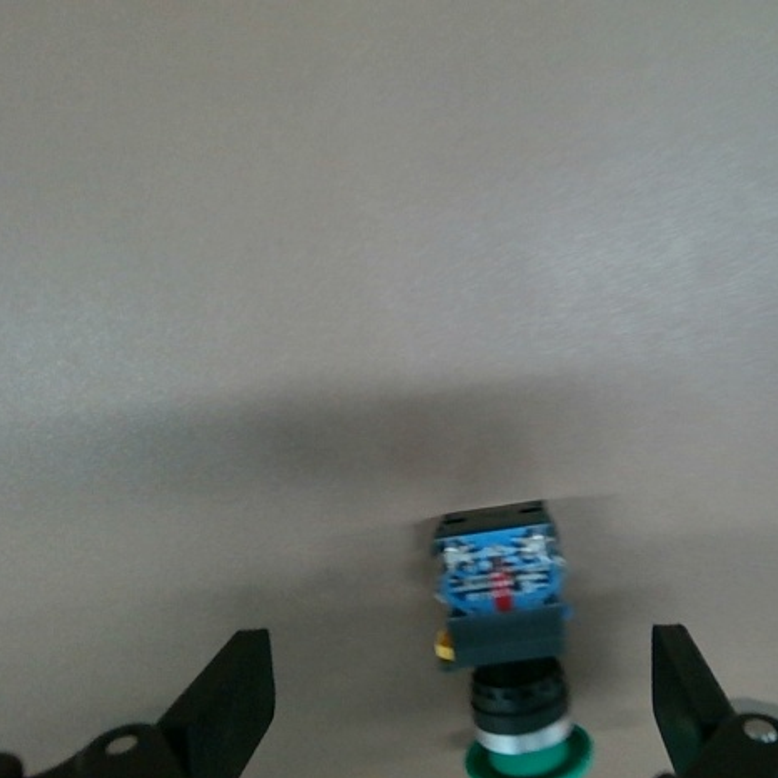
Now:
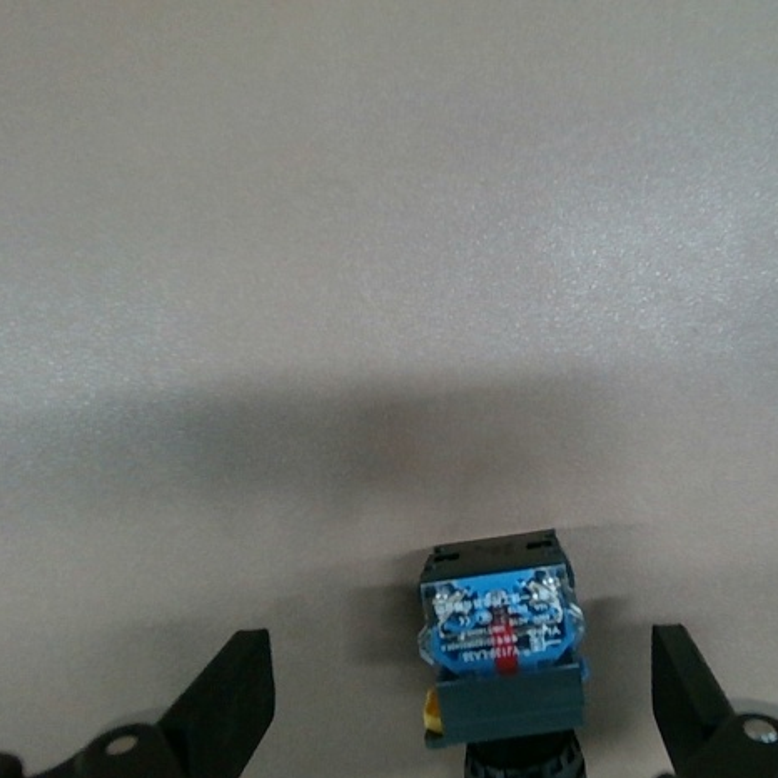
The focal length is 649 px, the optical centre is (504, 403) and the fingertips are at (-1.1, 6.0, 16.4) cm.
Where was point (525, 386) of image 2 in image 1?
[518, 383]
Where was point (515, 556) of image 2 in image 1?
[509, 519]
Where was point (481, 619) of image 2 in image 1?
[483, 567]
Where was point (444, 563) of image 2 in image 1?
[453, 525]
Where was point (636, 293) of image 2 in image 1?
[613, 304]
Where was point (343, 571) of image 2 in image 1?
[369, 533]
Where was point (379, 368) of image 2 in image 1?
[399, 367]
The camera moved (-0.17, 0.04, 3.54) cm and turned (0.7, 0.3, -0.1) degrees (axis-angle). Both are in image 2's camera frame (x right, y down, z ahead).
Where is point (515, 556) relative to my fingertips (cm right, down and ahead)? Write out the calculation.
In image 1: (509, 519)
Lens distortion: small
Without the rotation = (509, 519) rotated by (-0.7, -0.3, 0.1) degrees = (505, 527)
Shift in y = 527 - 556 = -29 px
Pixels from centre = 527 - 403 = 124 px
Depth = (focal length × move down - pixels from centre × move ahead) / shift = (649 × 0.04 - 124 × 3.54) / (-29) = (25.96 - 438.96) / (-29) = -413 / (-29) = 14.2 cm
Right of the camera = (x - centre x) × depth / focal length = (515 - 504) × 14.2 / 649 = 0.2 cm
Down from the camera = (y - centre y) × depth / focal length = (556 - 403) × 14.2 / 649 = 3.3 cm
Offset = (right, down, depth) - fingertips = (0.2, 3.3, 14.2) - (-1.1, 6.0, 16.4) = (1.3, -2.7, -2.2) cm
Between the fingers? no
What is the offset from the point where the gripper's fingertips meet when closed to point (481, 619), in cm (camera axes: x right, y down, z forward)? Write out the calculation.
In image 1: (483, 567)
Lens distortion: small
Without the rotation = (483, 567) rotated by (-0.7, -0.3, 0.1) degrees = (479, 575)
Shift in y = 575 - 619 = -44 px
Pixels from centre = 575 - 403 = 172 px
Depth = (focal length × move down - pixels from centre × move ahead) / shift = (649 × 0.04 - 172 × 3.54) / (-44) = (25.96 - 608.88) / (-44) = -582.92 / (-44) = 13.2 cm
Right of the camera = (x - centre x) × depth / focal length = (481 - 504) × 13.2 / 649 = -0.5 cm
Down from the camera = (y - centre y) × depth / focal length = (619 - 403) × 13.2 / 649 = 4.4 cm
Offset = (right, down, depth) - fingertips = (-0.5, 4.4, 13.2) - (-1.1, 6.0, 16.4) = (0.6, -1.6, -3.2) cm
Between the fingers? no
